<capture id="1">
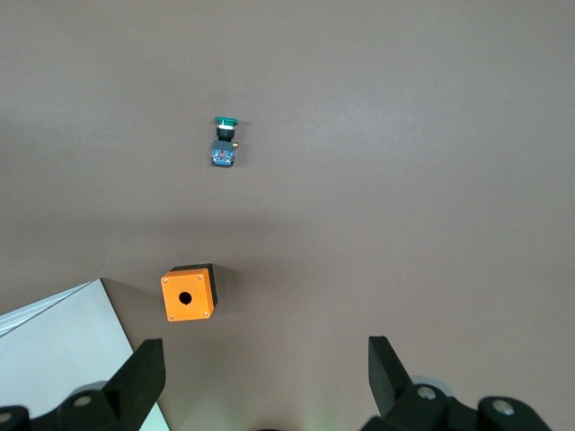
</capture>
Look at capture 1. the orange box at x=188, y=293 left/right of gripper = left
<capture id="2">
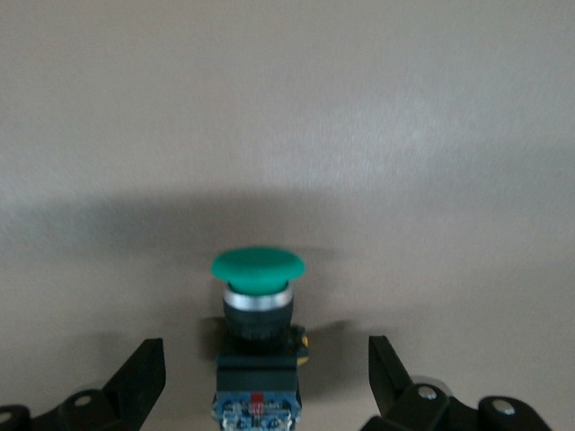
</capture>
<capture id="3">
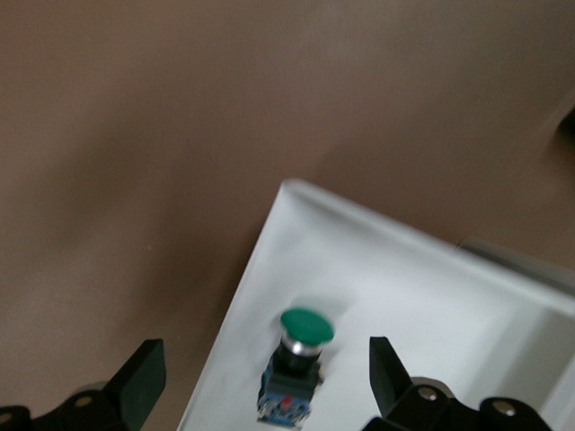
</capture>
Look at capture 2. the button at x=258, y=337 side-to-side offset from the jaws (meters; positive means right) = -0.002
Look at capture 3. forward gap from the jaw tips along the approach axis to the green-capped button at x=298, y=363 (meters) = 0.068
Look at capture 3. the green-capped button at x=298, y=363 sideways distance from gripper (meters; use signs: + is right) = +0.018
